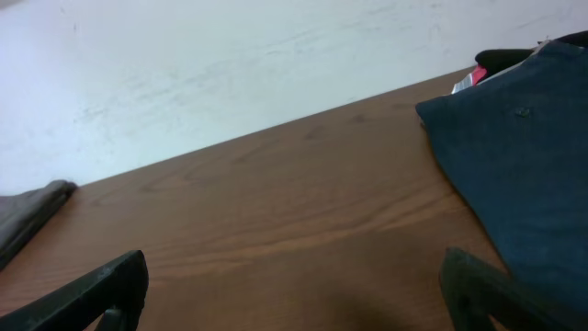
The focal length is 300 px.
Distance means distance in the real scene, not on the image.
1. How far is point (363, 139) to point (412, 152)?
Around 8.8 cm
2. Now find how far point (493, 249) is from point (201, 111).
Around 52.7 cm
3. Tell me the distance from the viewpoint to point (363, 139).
Around 47.6 cm
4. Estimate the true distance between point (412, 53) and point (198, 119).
Around 43.1 cm
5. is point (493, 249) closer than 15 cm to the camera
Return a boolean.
False
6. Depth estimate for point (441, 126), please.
Around 39.1 cm
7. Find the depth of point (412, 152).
Around 41.0 cm
